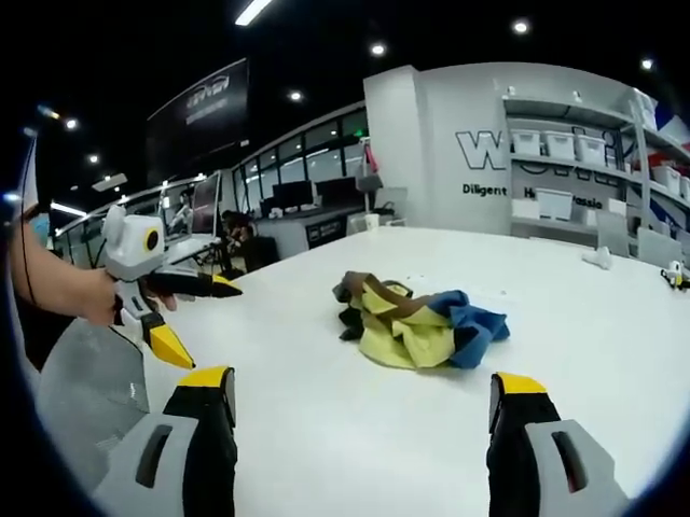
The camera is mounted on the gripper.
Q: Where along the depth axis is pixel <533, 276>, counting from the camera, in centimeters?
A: ~46.2 centimeters
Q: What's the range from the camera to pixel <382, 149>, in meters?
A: ~2.527 meters
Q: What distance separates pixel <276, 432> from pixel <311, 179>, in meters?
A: ~4.788 meters
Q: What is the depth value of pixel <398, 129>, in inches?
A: ~90.8 inches
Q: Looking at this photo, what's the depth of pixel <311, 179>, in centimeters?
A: ~441.7 centimeters
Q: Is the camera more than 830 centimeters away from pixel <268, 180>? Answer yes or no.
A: No
